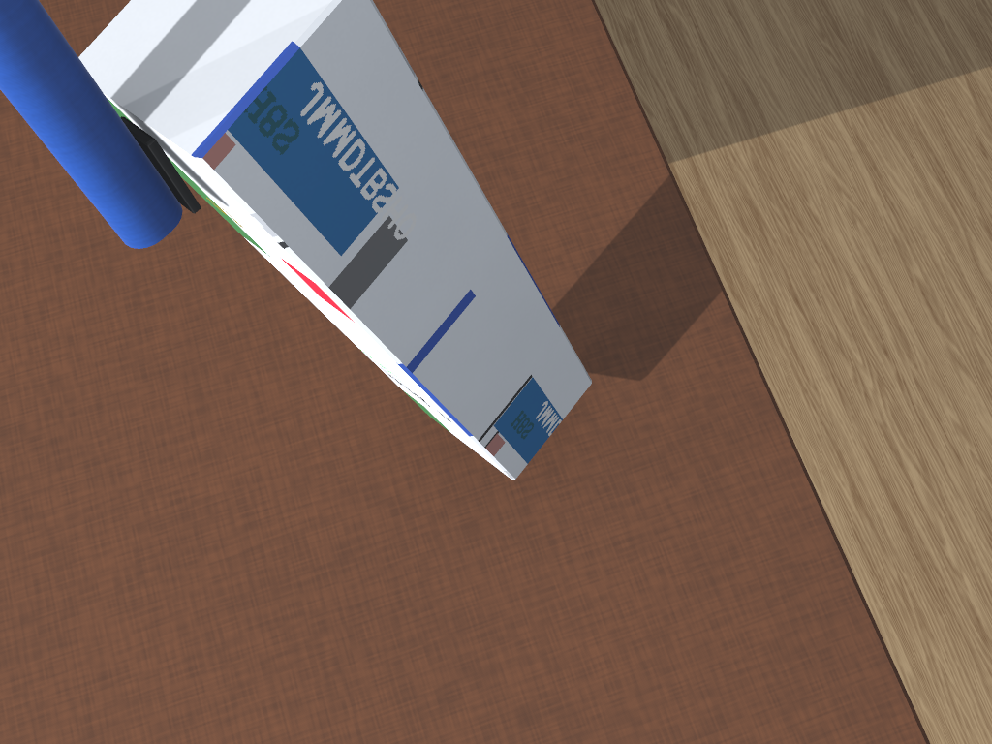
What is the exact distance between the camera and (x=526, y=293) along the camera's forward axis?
271 mm

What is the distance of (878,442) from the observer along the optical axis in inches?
51.81

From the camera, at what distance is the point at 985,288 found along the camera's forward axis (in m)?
1.389

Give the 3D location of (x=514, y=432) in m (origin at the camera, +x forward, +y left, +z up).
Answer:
(0.311, -0.006, -0.018)

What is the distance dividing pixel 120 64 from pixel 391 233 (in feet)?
0.201

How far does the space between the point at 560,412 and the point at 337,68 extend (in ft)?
0.556

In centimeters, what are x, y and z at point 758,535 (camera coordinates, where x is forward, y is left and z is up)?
(35.1, -9.0, -5.6)

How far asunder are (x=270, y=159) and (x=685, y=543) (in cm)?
22.2

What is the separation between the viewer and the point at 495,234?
24.5cm

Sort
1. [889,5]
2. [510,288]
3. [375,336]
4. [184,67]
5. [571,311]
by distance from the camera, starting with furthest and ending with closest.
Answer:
1. [889,5]
2. [571,311]
3. [510,288]
4. [375,336]
5. [184,67]

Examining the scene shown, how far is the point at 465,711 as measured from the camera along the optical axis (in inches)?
13.07

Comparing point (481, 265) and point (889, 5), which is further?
point (889, 5)

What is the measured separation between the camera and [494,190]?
39.6cm

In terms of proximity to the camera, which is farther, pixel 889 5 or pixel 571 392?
pixel 889 5

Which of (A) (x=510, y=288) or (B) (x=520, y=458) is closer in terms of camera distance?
(A) (x=510, y=288)

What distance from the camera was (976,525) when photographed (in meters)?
1.280

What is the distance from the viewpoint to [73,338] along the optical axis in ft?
1.229

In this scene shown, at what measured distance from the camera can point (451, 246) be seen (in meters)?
0.234

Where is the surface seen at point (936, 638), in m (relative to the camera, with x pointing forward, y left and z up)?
(1.234, -0.529, -0.321)

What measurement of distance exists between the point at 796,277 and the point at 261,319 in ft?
3.723

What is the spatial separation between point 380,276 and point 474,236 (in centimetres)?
2.9

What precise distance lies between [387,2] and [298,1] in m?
0.267

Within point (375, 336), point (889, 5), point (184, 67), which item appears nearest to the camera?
point (184, 67)
